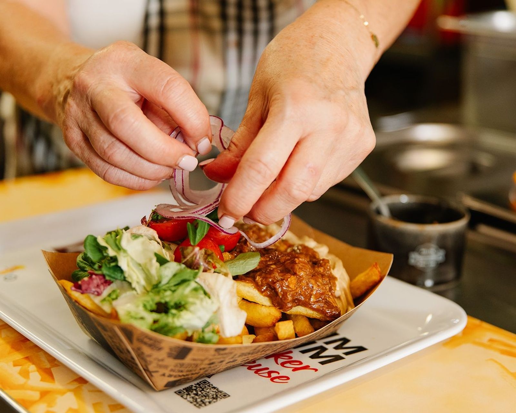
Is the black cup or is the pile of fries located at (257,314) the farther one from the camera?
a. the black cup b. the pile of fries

a.

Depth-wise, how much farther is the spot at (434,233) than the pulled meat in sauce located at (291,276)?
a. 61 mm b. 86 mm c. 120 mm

b.

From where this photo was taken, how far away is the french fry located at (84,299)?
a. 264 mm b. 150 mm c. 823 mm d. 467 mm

d.

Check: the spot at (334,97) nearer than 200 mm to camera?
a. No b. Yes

a.

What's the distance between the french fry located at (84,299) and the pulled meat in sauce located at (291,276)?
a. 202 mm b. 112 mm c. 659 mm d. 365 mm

b.

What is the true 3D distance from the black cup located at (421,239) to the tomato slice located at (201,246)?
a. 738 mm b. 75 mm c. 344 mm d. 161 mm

d.

